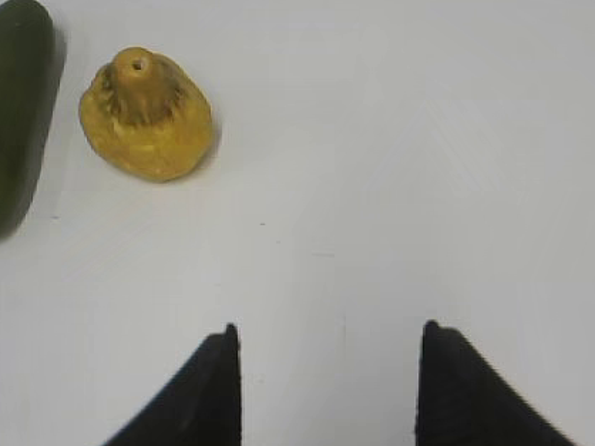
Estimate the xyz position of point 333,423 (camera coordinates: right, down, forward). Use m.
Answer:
(0.018, 0.099, 0.344)

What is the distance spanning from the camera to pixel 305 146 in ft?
1.449

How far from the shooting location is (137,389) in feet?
1.156

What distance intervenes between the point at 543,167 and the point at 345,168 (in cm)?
12.6

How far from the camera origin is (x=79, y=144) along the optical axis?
438 mm

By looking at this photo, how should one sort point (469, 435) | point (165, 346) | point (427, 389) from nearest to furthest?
point (469, 435), point (427, 389), point (165, 346)

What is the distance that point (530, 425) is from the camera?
0.280ft

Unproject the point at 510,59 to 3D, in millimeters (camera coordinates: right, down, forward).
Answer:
(150, -116, 489)

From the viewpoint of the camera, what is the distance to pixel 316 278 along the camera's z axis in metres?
0.389

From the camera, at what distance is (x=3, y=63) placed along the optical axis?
16.76 inches

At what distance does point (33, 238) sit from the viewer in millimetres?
400

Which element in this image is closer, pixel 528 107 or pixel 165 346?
pixel 165 346

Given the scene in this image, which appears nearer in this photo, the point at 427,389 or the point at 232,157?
the point at 427,389

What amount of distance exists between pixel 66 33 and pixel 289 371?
28.8 cm

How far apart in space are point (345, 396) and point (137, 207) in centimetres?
16.4

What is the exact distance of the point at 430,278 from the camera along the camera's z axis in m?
0.390

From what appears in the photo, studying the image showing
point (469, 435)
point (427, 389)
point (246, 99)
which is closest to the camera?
point (469, 435)

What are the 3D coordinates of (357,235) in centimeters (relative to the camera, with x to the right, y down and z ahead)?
(3.5, 0.7, 40.5)

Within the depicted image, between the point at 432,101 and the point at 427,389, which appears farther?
the point at 432,101

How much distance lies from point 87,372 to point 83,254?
7.0 cm

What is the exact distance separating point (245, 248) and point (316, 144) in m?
0.088

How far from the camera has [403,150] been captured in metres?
0.441

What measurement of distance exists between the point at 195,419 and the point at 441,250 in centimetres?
32.7
